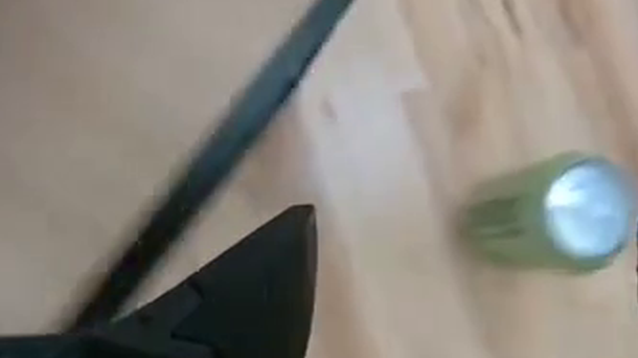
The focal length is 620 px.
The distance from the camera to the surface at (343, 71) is 42.6cm.
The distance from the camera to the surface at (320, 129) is 41.6cm.
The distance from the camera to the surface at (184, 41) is 26.5cm.
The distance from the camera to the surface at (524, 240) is 32.8cm.
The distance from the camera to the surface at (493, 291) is 40.3cm.
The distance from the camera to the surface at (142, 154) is 25.4cm.
